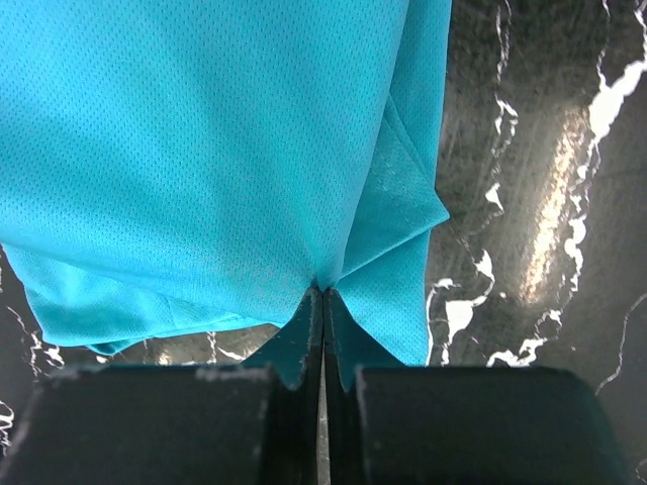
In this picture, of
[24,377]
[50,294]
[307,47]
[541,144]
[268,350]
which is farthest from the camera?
[24,377]

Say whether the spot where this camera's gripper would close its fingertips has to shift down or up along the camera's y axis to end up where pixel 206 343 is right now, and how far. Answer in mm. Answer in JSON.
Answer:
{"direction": "down", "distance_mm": 35}

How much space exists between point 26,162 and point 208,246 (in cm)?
7.1

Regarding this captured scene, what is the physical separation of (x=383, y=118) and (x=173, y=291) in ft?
0.357

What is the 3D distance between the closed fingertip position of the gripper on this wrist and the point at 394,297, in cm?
3.3

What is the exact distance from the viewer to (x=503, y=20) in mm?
140

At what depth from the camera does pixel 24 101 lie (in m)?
0.142

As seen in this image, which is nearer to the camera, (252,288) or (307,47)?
(307,47)

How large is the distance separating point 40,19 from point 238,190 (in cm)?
8.7

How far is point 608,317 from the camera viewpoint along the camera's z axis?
18.8cm

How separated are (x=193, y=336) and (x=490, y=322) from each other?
0.159 metres

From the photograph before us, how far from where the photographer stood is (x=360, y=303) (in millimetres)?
164

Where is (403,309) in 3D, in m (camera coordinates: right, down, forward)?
(0.032, 0.026, 0.165)

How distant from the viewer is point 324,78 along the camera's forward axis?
0.136 meters

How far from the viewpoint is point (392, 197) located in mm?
159

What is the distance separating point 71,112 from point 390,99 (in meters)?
0.118

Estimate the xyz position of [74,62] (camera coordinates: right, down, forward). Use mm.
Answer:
(-90, -65, 138)

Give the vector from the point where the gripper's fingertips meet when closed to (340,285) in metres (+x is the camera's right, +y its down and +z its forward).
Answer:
(0.007, -0.003, 0.014)

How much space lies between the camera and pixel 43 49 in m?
0.138

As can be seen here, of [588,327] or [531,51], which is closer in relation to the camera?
[531,51]

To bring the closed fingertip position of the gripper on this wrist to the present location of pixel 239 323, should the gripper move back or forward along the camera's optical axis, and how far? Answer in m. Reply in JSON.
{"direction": "forward", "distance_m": 0.054}

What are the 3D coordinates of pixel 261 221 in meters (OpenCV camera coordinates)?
(-0.025, -0.010, 0.152)

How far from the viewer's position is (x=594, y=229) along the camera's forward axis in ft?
0.558

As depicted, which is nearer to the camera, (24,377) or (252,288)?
(252,288)

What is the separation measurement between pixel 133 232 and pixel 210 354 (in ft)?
0.334

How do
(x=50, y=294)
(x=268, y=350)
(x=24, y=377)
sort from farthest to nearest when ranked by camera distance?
(x=24, y=377), (x=50, y=294), (x=268, y=350)

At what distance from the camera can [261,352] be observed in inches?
3.47
